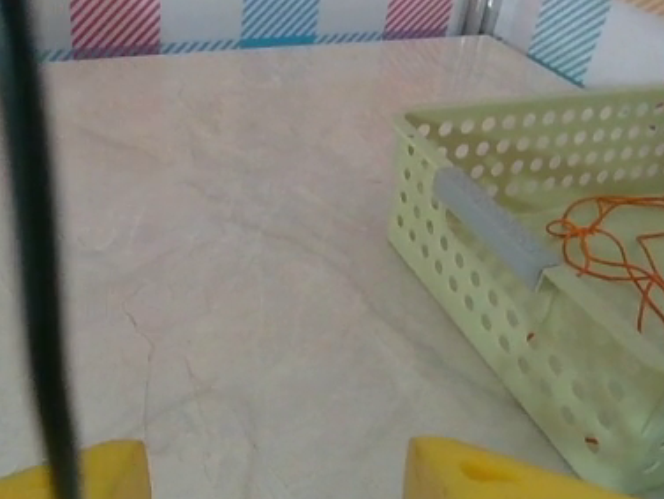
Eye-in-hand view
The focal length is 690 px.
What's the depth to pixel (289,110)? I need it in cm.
It's 55.8 centimeters away.
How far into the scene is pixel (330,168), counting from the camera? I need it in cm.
48.9 centimeters or so.
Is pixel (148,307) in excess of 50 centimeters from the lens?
No.
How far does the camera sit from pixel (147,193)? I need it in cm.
Roughly 43.3 centimeters.
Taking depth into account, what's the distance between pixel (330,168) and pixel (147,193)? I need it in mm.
Approximately 131 millimeters.
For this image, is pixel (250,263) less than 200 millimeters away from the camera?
No.
